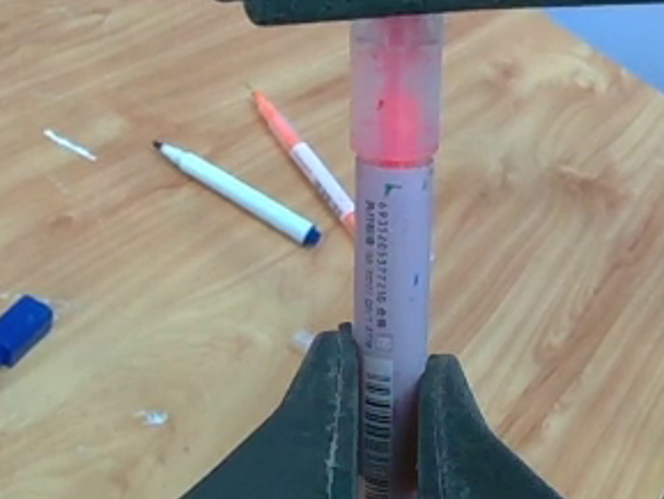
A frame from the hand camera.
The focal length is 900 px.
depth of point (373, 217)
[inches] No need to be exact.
5 inches
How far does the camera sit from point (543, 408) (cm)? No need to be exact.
38 centimetres
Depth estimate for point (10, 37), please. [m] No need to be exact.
0.44 metres
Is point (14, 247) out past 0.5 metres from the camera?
no
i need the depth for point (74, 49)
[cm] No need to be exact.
45 centimetres
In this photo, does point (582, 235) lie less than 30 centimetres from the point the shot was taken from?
no
